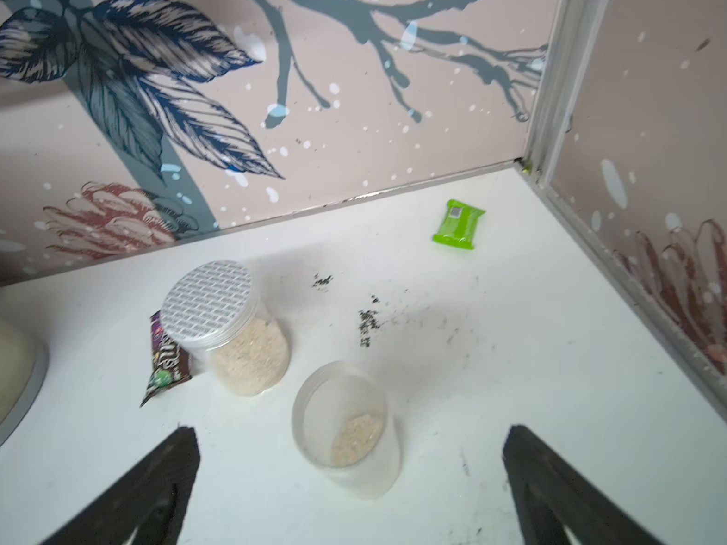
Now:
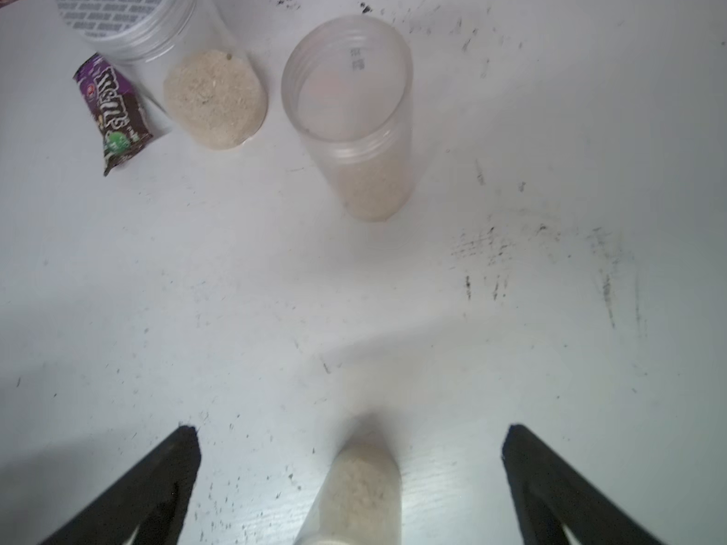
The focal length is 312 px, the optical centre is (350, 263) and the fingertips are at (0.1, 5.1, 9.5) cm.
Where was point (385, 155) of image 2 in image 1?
[369, 470]
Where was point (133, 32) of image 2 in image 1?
[204, 338]
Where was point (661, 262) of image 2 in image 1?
out of view
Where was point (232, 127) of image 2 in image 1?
[256, 382]
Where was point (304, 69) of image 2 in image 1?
[309, 393]
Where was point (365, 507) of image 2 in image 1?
out of view
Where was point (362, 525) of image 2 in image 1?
out of view
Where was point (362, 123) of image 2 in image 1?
[348, 453]
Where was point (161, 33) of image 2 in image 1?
[223, 336]
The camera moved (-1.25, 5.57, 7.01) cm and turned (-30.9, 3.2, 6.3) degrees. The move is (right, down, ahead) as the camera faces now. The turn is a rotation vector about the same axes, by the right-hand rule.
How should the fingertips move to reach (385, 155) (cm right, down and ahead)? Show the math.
Same point in image 1: (369, 470)
Lens distortion: small, but non-square pixels can throw off triangulation
Depth ~ 16.7 cm
Right of the camera ~ 1.9 cm
Down from the camera ~ -5.4 cm
Offset = (right, down, depth) - fingertips = (1.9, -5.4, 16.7) - (0.1, 5.1, 9.5) = (1.8, -10.5, 7.2) cm
Between the fingers? no
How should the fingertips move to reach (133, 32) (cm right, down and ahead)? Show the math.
Same point in image 1: (204, 338)
Lens distortion: small, but non-square pixels can throw off triangulation
Depth ~ 17.8 cm
Right of the camera ~ -12.5 cm
Down from the camera ~ -12.3 cm
Offset = (right, down, depth) - fingertips = (-12.5, -12.3, 17.8) - (0.1, 5.1, 9.5) = (-12.6, -17.4, 8.3) cm
Between the fingers? no
